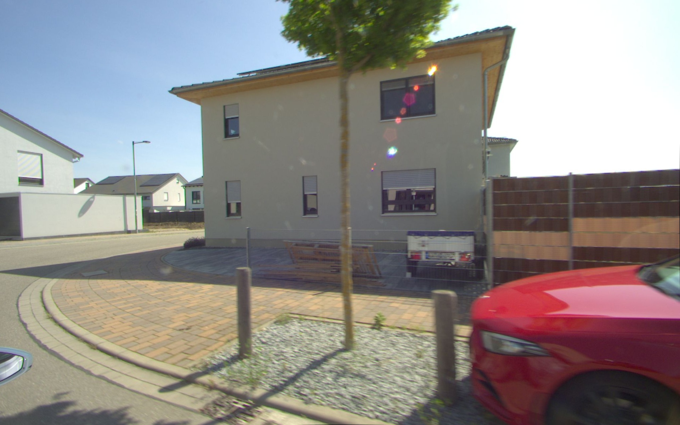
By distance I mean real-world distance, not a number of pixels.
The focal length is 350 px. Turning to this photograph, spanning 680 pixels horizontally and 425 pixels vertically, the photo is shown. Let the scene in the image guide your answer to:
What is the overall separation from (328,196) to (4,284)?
27.7ft

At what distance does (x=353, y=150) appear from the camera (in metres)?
11.3

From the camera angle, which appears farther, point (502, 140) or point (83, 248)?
point (502, 140)

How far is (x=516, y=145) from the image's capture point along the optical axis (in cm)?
2576

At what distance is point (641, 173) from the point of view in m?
4.68

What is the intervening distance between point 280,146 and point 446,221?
6.14 metres

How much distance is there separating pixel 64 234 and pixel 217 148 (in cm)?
1492

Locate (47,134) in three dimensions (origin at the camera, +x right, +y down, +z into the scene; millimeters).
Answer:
(-21129, -5862, 25112)

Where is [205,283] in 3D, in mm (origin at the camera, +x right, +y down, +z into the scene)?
(-2785, 1293, 7203)

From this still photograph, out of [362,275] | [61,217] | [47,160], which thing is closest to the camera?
[362,275]

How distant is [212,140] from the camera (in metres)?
13.3

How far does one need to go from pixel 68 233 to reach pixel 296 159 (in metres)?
18.1

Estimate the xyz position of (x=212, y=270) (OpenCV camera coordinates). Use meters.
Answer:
(-3.23, 1.25, 8.78)

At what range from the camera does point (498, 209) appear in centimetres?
547

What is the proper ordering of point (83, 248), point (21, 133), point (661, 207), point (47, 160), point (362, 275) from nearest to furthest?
point (661, 207) < point (362, 275) < point (83, 248) < point (21, 133) < point (47, 160)

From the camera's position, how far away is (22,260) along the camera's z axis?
11919 millimetres

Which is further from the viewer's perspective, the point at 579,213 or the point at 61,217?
the point at 61,217

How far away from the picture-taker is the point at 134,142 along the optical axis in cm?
2535

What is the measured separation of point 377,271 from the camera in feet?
22.5

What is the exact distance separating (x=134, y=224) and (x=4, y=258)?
551 inches

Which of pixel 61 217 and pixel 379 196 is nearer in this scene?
pixel 379 196

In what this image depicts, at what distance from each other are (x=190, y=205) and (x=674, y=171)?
62.2m

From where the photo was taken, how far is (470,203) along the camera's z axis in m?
10.1
